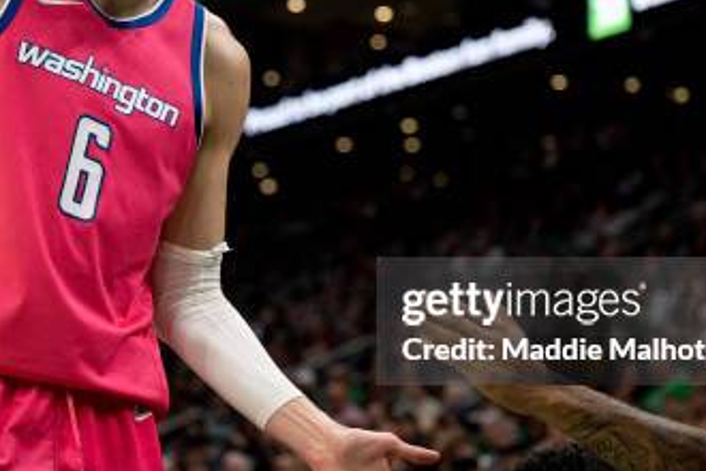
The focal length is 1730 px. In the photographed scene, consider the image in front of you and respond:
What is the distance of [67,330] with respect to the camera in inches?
111

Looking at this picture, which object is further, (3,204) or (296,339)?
(296,339)

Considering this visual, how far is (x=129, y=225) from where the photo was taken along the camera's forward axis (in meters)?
2.96

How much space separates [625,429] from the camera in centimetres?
345

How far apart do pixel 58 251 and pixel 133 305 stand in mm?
206

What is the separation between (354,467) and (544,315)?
617 mm

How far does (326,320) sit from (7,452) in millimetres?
17649

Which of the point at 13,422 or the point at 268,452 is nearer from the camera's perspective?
the point at 13,422

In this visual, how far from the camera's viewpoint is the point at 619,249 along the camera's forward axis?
1706cm

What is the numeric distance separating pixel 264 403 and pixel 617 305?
0.73 metres

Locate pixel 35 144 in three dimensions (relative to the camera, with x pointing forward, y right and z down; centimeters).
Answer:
(287, -53, -15)

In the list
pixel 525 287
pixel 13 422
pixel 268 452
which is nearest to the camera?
pixel 13 422

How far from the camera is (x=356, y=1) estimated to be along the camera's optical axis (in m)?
23.6

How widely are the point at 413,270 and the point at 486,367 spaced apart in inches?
13.9

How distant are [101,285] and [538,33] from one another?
611 inches

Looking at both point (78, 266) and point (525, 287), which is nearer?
point (78, 266)

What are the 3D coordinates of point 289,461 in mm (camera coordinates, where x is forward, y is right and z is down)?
(13421, -488, 1737)

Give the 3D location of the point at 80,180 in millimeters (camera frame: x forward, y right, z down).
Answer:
(2898, -459, -91)

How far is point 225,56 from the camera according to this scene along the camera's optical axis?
3224mm

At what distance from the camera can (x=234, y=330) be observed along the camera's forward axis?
10.4 feet

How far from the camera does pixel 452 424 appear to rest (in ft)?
41.9

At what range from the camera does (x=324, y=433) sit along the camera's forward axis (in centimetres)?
294

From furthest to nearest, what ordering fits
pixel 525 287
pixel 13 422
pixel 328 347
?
pixel 328 347 > pixel 525 287 > pixel 13 422
